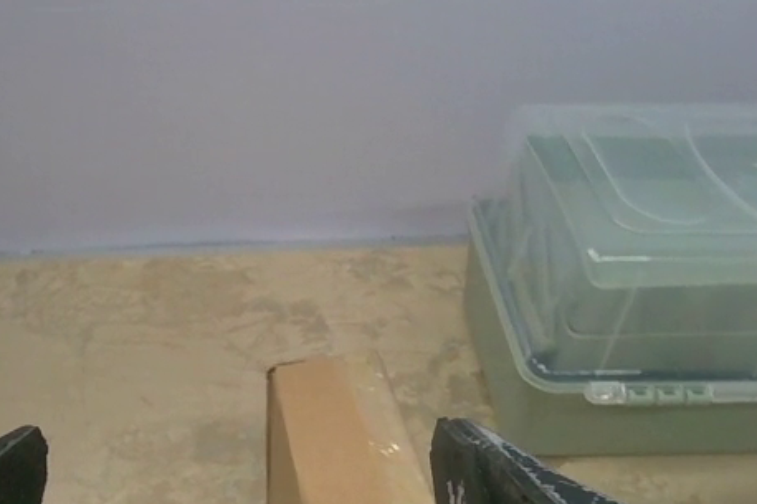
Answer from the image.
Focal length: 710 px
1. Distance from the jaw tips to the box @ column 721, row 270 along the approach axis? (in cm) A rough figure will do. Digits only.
22
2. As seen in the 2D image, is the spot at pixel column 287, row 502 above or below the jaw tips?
below
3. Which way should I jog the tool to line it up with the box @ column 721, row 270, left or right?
right
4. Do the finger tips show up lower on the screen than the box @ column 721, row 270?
yes
